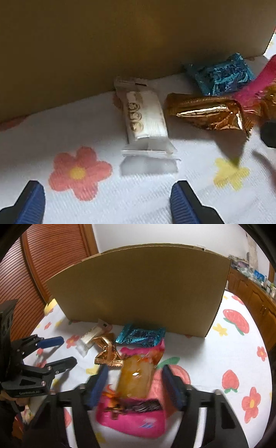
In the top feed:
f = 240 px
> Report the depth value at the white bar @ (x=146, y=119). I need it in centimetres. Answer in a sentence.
The camera sees the white bar @ (x=146, y=119) at a depth of 14.0 centimetres.
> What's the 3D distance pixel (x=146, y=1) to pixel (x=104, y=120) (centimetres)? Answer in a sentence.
From pixel (x=146, y=1) to pixel (x=104, y=120) it is 8.0 centimetres.
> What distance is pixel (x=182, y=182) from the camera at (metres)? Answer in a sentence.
Seen from the camera, pixel (x=182, y=182) lies at a depth of 0.114 metres.
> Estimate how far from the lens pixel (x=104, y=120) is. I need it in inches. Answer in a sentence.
In camera coordinates, pixel (x=104, y=120) has a depth of 6.1 inches.
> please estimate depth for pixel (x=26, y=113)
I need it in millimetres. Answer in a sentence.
Pixel (x=26, y=113) has a depth from the camera of 147 millimetres.
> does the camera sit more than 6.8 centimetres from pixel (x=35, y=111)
yes
